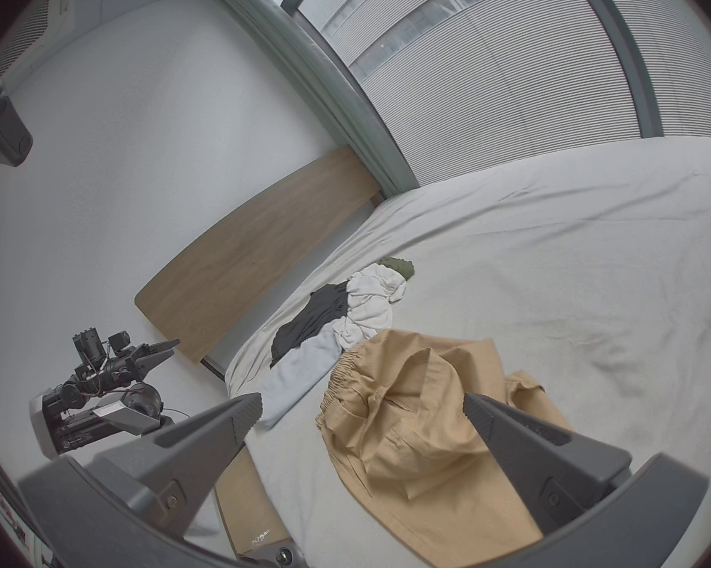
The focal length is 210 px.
i need the depth for pixel <400, 402>
Tell me briefly.
Answer:
In camera coordinates, pixel <400, 402> has a depth of 11.2in.
Estimate the distance from the camera to pixel <524, 172>. Tell me briefly.
Answer:
The range from the camera to pixel <524, 172> is 25.4in.
In terms of distance to the camera, which is greater: pixel <271, 193> or pixel <371, 319>? Answer in a sentence.
Answer:
Between pixel <271, 193> and pixel <371, 319>, the object deeper in the scene is pixel <271, 193>.
Say the depth of pixel <255, 208>. Tell me briefly.
Answer:
Pixel <255, 208> appears at a camera distance of 38.5in.
Of pixel <339, 253> and pixel <321, 254>, which has the smaller depth? Answer in a sentence.
Answer:
Looking at pixel <339, 253> and pixel <321, 254>, the camera sits closer to pixel <339, 253>.
need distance pixel <371, 319> to pixel <255, 208>
Tell me briefly.
Answer:
The distance of pixel <371, 319> from pixel <255, 208> is about 33.4in.
If I drew a straight line from pixel <321, 254> to pixel <400, 402>, how long would it be? Tell me briefly.
Answer:
A string stretched from pixel <321, 254> to pixel <400, 402> would measure 41.5in.
